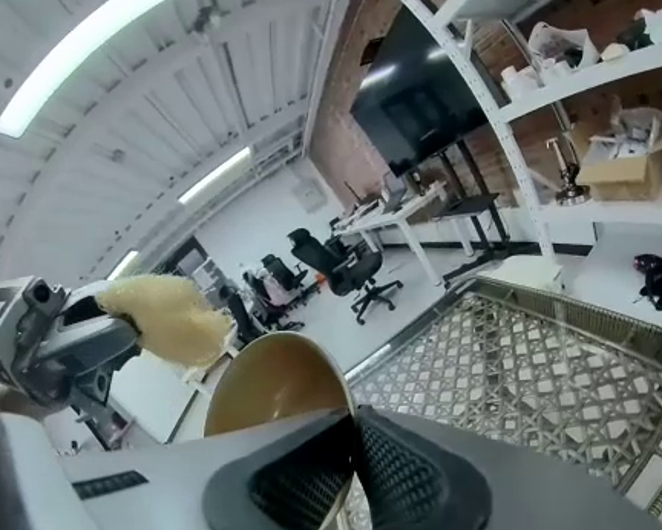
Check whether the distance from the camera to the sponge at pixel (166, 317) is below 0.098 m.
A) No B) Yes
A
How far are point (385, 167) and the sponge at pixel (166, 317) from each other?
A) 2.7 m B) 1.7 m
A
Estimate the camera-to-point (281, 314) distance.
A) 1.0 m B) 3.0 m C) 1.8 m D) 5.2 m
B
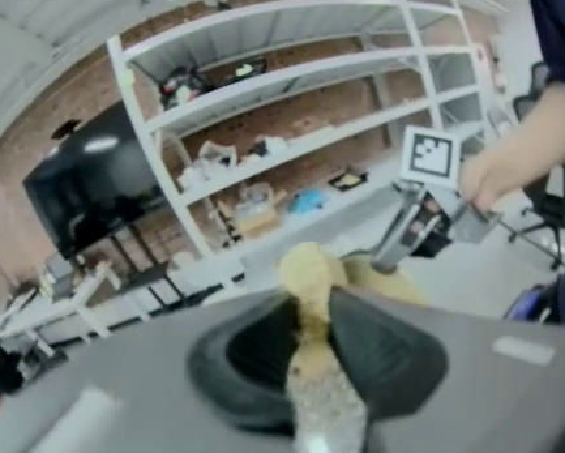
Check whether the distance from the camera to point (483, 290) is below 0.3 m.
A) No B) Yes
A
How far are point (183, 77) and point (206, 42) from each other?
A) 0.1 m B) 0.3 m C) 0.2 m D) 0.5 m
B
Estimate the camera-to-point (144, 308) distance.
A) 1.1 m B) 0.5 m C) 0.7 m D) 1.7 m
D
